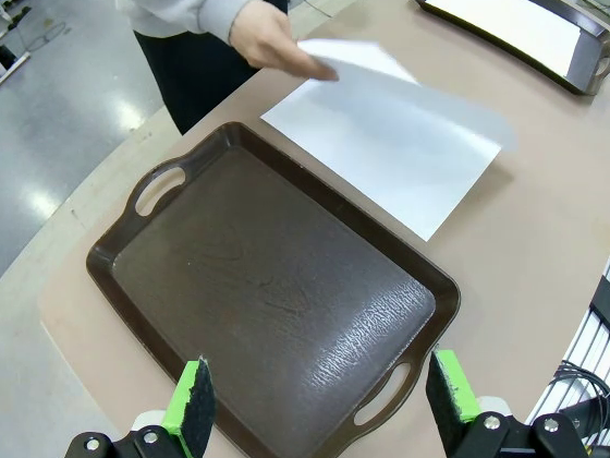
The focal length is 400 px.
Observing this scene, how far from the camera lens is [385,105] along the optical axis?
0.560 m

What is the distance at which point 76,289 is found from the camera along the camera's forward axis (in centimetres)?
48.4

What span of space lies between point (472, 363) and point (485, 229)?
170 mm

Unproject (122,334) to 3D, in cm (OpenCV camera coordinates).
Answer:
(-23.4, 13.3, 45.4)

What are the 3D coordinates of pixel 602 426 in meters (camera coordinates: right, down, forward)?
(0.469, 0.305, 0.431)

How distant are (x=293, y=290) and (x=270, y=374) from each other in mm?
100

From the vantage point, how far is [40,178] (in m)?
1.770

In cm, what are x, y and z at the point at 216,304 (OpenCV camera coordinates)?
(-10.6, 8.9, 45.4)

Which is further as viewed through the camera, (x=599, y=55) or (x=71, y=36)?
(x=71, y=36)

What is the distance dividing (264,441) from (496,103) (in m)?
0.577

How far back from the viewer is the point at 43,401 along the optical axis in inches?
49.85

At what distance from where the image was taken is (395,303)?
17.17 inches

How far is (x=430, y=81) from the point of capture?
1.887 ft

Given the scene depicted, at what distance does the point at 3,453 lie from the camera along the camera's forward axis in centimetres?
116.5

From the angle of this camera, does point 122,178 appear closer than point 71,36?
Yes

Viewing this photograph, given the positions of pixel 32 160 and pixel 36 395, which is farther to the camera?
pixel 32 160

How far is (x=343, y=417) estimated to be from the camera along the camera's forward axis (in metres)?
0.390

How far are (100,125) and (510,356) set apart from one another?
209.6 cm

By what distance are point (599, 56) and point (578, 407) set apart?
65.9 centimetres

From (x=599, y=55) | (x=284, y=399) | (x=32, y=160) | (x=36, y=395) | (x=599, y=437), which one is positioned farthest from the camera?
(x=32, y=160)

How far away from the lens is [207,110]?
81.4 cm

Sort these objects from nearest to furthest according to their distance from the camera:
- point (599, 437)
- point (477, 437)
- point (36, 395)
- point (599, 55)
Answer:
point (477, 437)
point (599, 437)
point (599, 55)
point (36, 395)

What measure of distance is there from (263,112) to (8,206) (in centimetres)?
193.9
